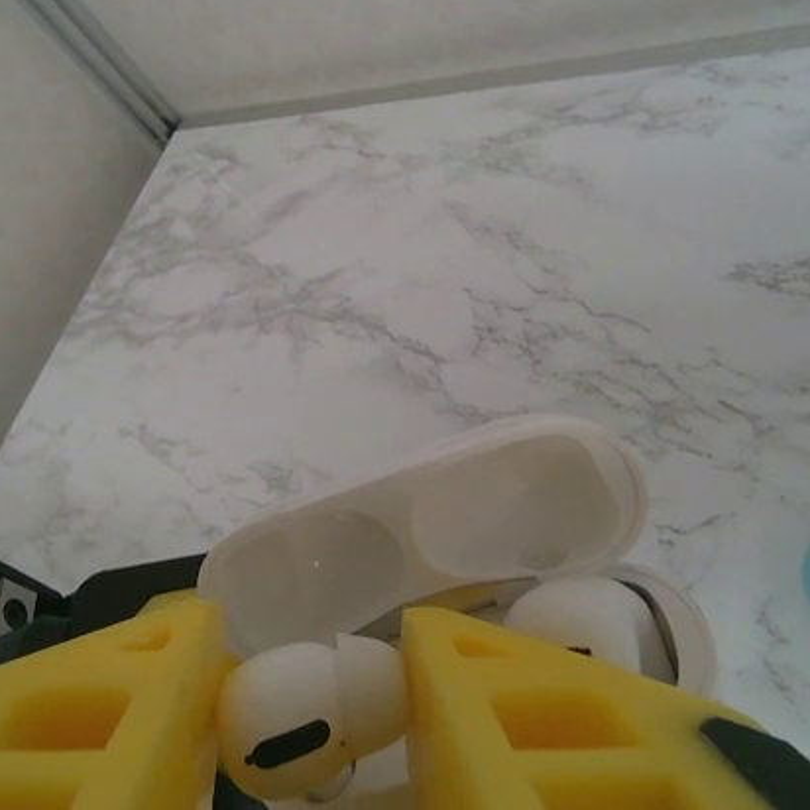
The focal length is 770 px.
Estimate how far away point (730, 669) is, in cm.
32.6
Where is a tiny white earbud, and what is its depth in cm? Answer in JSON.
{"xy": [305, 710], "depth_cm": 8.4}
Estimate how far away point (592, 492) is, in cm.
9.4
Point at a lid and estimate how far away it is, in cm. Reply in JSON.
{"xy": [525, 496], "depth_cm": 9.7}
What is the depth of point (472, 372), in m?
0.47
